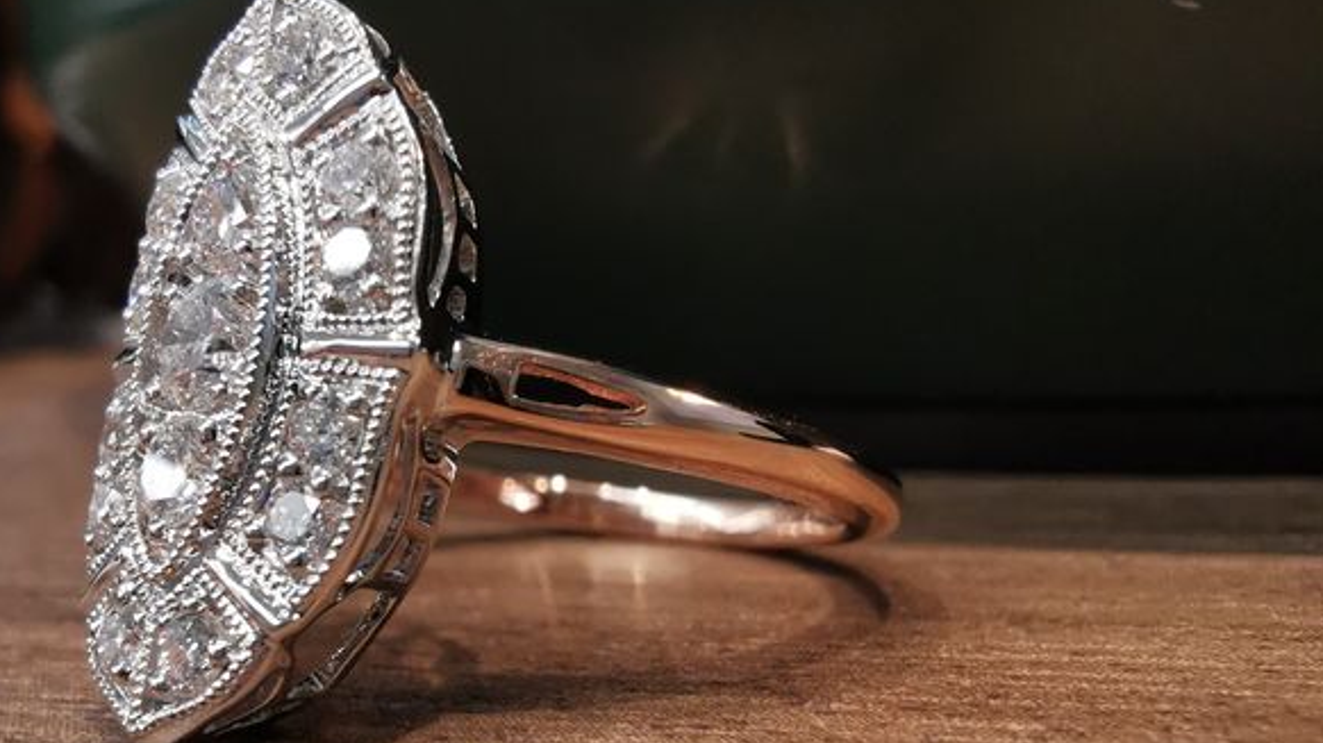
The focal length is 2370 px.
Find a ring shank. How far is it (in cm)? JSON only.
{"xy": [660, 444], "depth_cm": 6.5}
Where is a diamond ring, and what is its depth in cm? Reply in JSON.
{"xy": [360, 394], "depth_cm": 6.0}
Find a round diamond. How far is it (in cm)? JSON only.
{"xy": [194, 341], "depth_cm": 6.4}
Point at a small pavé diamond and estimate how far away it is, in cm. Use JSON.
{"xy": [171, 473], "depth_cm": 6.4}
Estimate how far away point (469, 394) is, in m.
0.061
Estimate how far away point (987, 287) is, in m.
0.073
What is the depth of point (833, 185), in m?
0.072
